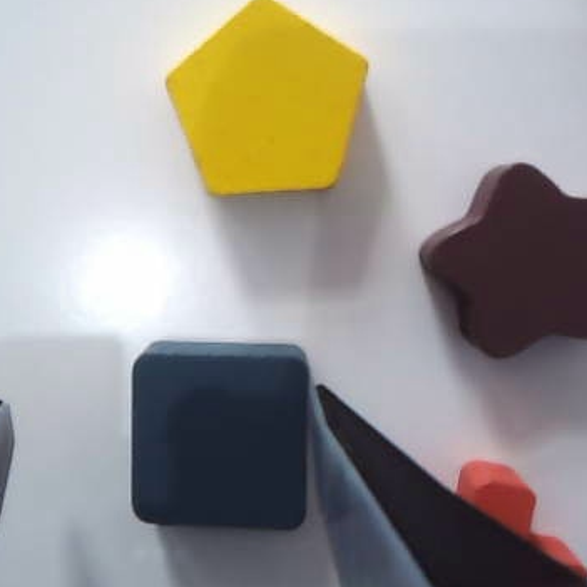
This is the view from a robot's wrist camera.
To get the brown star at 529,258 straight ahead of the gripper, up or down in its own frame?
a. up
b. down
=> a.
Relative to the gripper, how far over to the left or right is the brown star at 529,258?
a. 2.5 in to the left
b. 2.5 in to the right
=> b.
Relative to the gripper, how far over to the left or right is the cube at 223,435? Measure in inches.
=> 0.5 in to the right
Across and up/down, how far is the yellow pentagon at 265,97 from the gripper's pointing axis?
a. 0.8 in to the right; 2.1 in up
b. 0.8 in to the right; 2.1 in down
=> a.
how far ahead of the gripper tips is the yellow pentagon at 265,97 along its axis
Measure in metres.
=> 0.020 m
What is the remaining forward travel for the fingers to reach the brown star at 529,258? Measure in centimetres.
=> 0.6 cm
